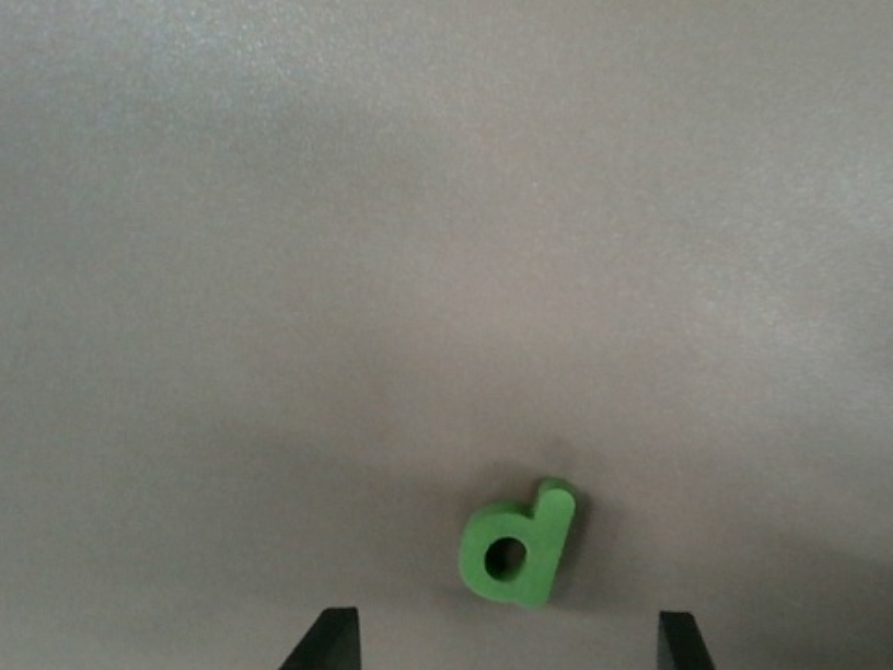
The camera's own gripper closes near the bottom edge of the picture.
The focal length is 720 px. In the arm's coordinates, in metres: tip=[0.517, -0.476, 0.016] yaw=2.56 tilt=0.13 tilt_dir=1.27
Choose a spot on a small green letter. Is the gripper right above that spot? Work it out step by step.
Small green letter: at (511, 550)
Going straight down, the gripper lands at: (508, 620)
Error right in the image ≈ 0.002 m
Error up in the image ≈ 0.019 m
Image right, in the arm's axes = (cos(yaw), sin(yaw)) = (cos(2.56), sin(2.56)) = (-0.836, 0.549)
Image up, in the arm's axes = (-sin(yaw), cos(yaw)) = (-0.549, -0.836)
Move = error right × image right + error up × image up = 0.002 × (-0.836, 0.549) + 0.019 × (-0.549, -0.836) = (-0.012, -0.015) m
Goal = tip + move = (0.517, -0.476) + (-0.012, -0.015) = (0.505, -0.491) m
Distance to move = √((-0.012)² + (-0.015)²) = 0.019 m
Lined up (within 0.02 m)? 0.019 < 0.02, so yes
